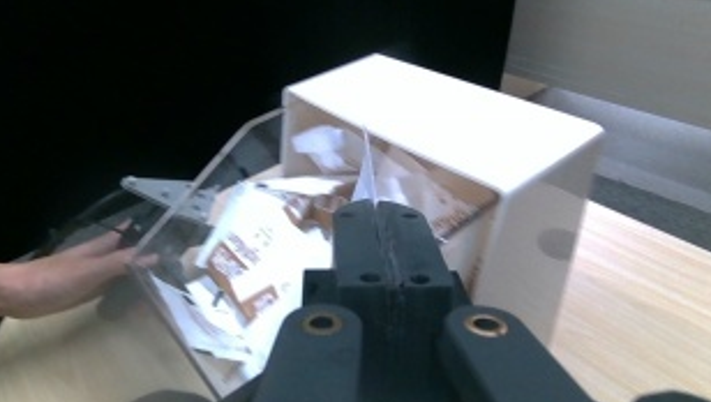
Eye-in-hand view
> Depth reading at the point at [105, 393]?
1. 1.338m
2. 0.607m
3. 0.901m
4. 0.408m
4
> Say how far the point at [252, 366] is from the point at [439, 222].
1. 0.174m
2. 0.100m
2
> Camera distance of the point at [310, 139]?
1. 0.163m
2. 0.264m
2
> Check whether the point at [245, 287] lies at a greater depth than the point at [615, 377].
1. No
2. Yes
1
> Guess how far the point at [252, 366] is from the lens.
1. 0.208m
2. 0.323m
1
